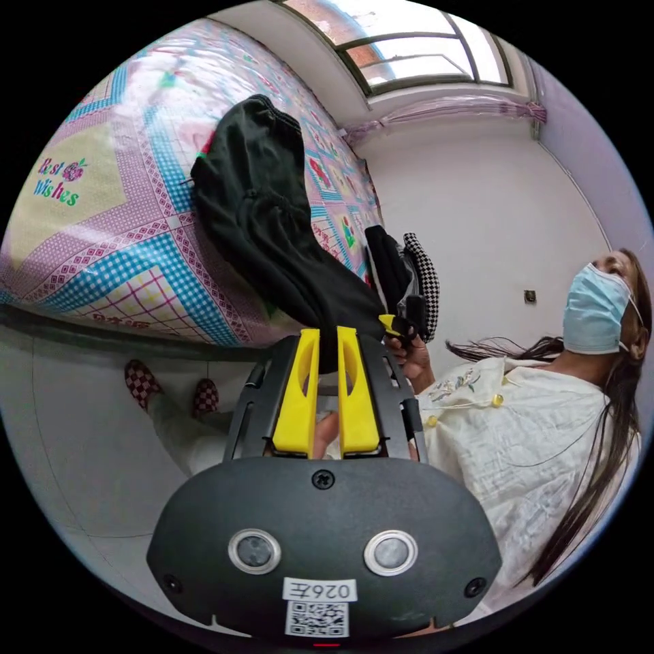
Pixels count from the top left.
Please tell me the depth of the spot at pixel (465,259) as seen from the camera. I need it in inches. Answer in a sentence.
From the viewpoint of this photo, the spot at pixel (465,259) is 41.1 inches away.
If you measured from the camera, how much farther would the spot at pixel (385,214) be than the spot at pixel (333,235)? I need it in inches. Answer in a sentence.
The distance from the camera to the spot at pixel (385,214) minus the distance to the spot at pixel (333,235) comes out to 32.7 inches.
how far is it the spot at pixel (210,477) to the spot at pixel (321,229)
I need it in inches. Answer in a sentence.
Measured in 3D, the distance from the spot at pixel (210,477) to the spot at pixel (321,229) is 22.1 inches.
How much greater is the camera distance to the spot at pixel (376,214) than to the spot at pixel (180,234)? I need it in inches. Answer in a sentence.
The additional distance from the camera to the spot at pixel (376,214), beyond the spot at pixel (180,234), is 47.5 inches.
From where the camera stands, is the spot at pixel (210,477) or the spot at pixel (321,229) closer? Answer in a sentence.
Out of the spot at pixel (210,477) and the spot at pixel (321,229), closest to the camera is the spot at pixel (210,477).
